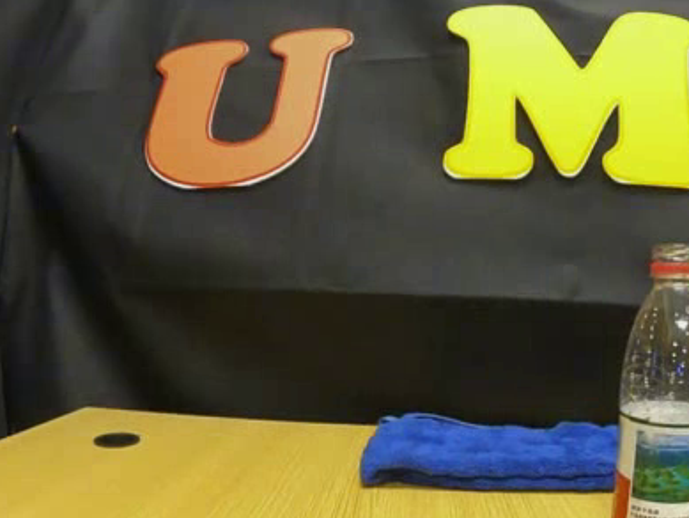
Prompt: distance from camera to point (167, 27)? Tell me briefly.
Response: Maybe 85.9 centimeters.

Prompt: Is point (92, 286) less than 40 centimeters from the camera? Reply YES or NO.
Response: NO

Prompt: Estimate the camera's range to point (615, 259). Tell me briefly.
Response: Its depth is about 58.8 centimeters.

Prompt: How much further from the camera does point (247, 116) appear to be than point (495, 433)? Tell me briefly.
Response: Just about 25.6 centimeters.

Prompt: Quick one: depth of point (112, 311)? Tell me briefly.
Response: It's about 76.1 centimeters away.

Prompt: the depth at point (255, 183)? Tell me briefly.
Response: It's about 73.7 centimeters away.

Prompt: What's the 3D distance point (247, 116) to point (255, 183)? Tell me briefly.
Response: The distance is about 12.5 centimeters.

